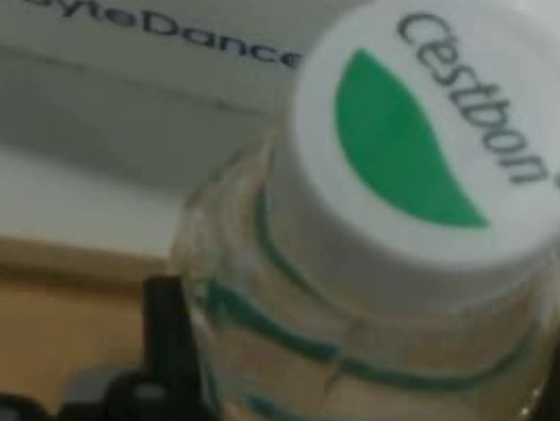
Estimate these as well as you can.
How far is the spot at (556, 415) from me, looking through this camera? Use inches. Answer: Maybe 6.6 inches.
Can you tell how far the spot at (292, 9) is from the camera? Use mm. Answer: Somewhere near 274 millimeters.
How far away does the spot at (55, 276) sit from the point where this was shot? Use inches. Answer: Somewhere near 12.3 inches.
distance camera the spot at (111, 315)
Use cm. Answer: The spot at (111, 315) sits about 31.0 centimeters away.
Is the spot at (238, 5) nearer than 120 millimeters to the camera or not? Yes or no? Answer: No.
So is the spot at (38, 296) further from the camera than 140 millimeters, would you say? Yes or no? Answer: Yes.
